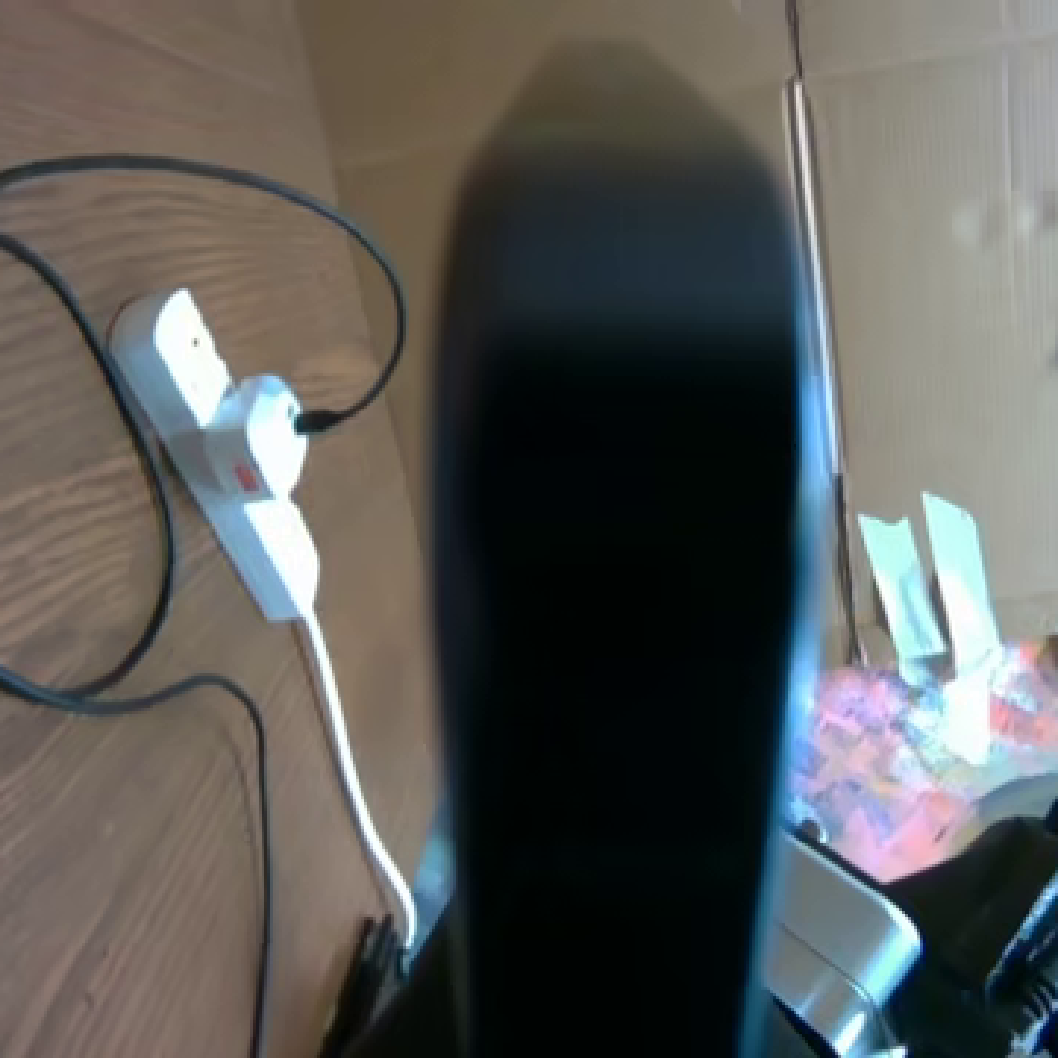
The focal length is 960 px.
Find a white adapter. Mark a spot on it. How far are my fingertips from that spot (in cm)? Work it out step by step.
Where the fingertips would meet: pixel (589, 869), depth ≈ 9.5 cm
White adapter: pixel (233, 442), depth ≈ 47.9 cm
Forward = object depth − fingertip depth = 47.9 − 9.5 = 38.4 cm
Right of the fingertips ≈ -18.3 cm
Down from the fingertips ≈ -7.8 cm
Straight-line distance = √(forward² + right² + down²) = √(38.4² + (-18.3)² + (-7.8)²) = 43.2 cm
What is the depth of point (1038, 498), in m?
1.011
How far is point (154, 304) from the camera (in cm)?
46.9
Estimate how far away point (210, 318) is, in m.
0.568
